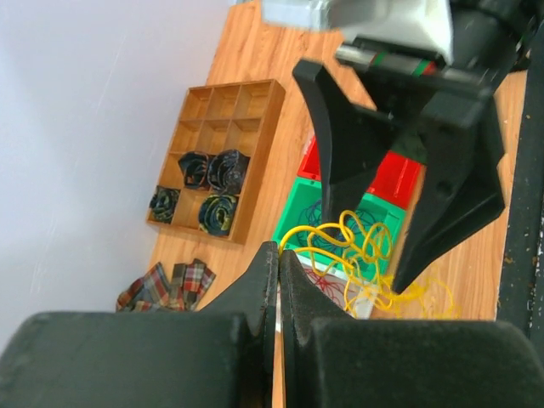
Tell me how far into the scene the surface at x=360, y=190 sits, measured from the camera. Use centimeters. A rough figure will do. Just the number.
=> 25
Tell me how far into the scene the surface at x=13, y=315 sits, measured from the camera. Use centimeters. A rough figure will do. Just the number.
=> 65
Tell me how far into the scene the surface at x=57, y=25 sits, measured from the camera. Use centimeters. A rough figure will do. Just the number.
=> 66
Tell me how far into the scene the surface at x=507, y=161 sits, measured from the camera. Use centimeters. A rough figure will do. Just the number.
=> 53
